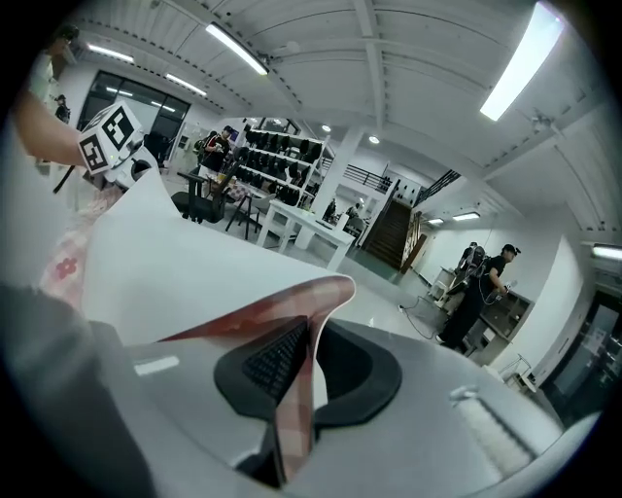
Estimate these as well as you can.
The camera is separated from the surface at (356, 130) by 221.9 cm.
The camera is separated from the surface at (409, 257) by 364.1 cm.
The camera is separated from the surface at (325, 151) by 223.4 cm.
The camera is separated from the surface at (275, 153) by 250.2 cm.
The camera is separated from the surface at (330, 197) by 261.9 cm.
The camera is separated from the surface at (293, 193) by 227.9 cm.
